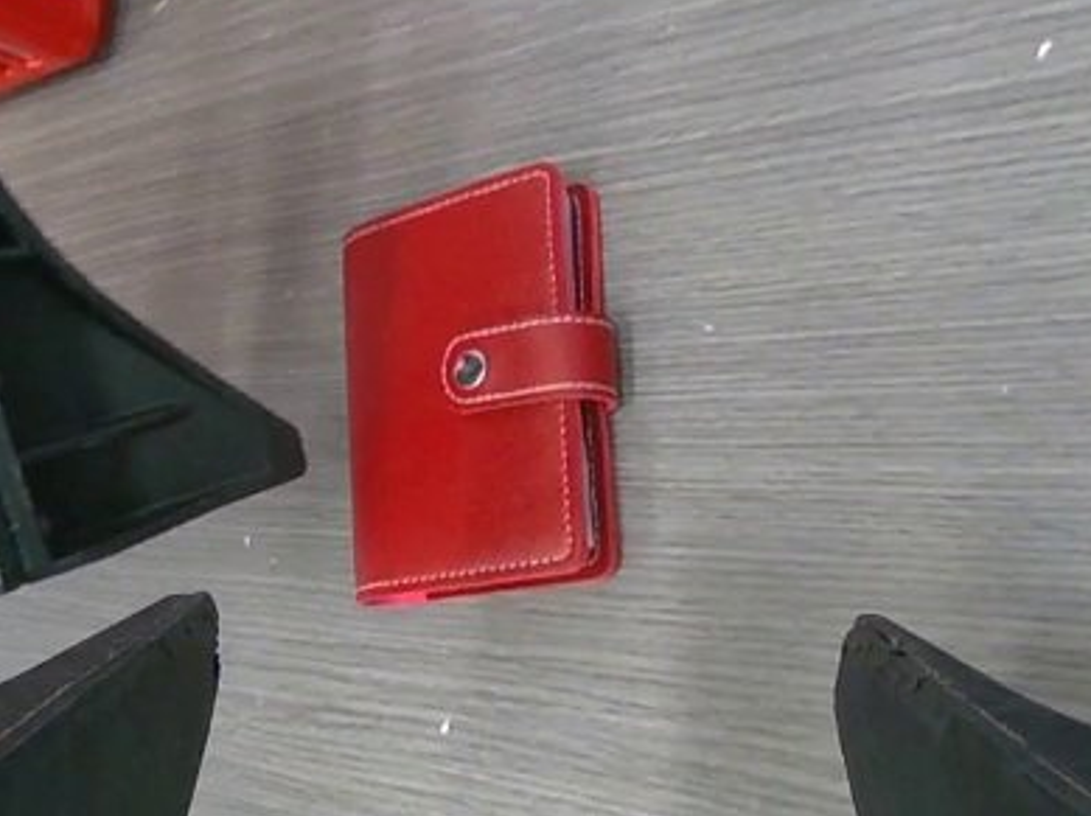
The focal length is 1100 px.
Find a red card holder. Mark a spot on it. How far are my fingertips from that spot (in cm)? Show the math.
Where the fingertips would meet: at (519, 636), depth ≈ 14.9 cm
Red card holder: at (475, 329), depth ≈ 27.4 cm
Forward = object depth - fingertip depth = 27.4 - 14.9 = 12.5 cm
Right of the fingertips ≈ -1.3 cm
Down from the fingertips ≈ -6.1 cm
Total distance = √(forward² + right² + down²) = √(12.5² + (-1.3)² + (-6.1)²) = 14.0 cm
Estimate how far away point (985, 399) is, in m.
0.23
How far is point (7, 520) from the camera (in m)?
0.20
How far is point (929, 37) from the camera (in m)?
0.24
